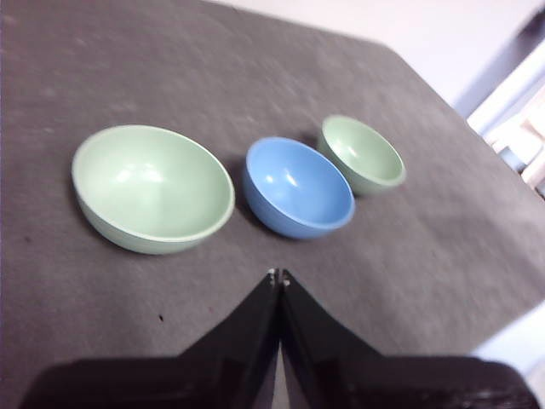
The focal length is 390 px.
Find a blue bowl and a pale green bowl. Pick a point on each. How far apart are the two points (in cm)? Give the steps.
Blue bowl: pixel (301, 187), depth ≈ 50.1 cm
Pale green bowl: pixel (152, 187), depth ≈ 40.1 cm
Offset in the image plane ≈ 15.9 cm
Depth offset = 50.1 − 40.1 = 10.0 cm
Distance = √(offset in the image plane² + depth offset²) = √(15.9² + 10.0²) = 18.8 cm
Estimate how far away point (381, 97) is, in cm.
87.9
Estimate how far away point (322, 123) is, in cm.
66.9
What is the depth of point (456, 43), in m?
1.270
